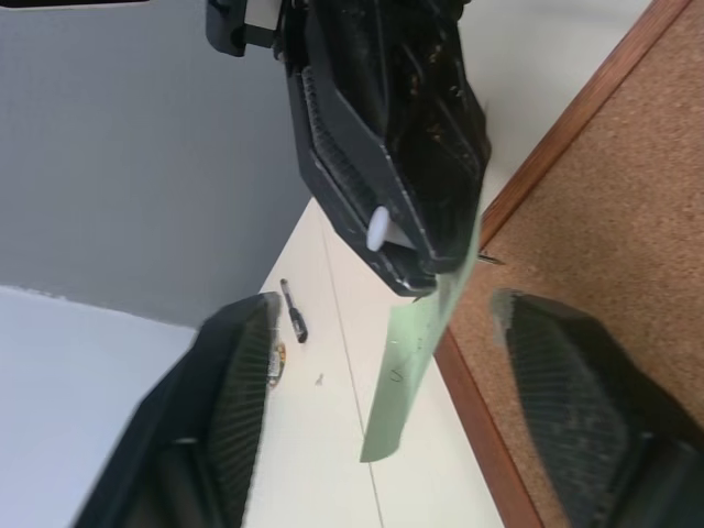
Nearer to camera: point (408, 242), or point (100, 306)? The closer one is point (408, 242).
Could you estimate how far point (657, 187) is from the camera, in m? Depth: 0.173 m.
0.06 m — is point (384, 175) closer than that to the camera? No.
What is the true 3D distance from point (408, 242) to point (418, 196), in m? They're about 0.010 m apart.
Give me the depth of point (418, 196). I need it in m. 0.075 m or so.
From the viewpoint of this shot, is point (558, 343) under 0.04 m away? No.
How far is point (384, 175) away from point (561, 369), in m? Looks like 0.046 m.
